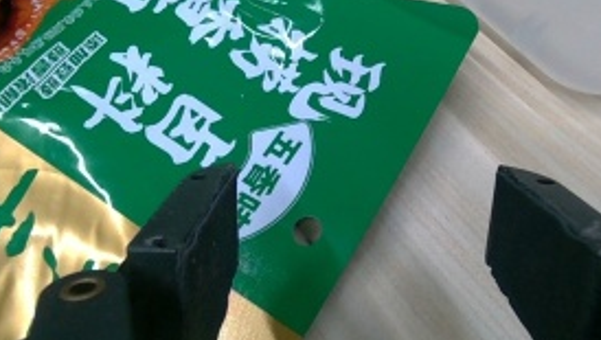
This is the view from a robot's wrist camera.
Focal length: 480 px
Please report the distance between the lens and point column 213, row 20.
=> 0.155 m, roughly.
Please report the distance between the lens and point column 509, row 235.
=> 0.087 m, roughly.
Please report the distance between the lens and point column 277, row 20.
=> 0.153 m, roughly.
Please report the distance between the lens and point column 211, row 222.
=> 0.079 m, roughly.
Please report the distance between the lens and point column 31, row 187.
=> 0.136 m, roughly.
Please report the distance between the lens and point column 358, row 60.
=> 0.149 m, roughly.
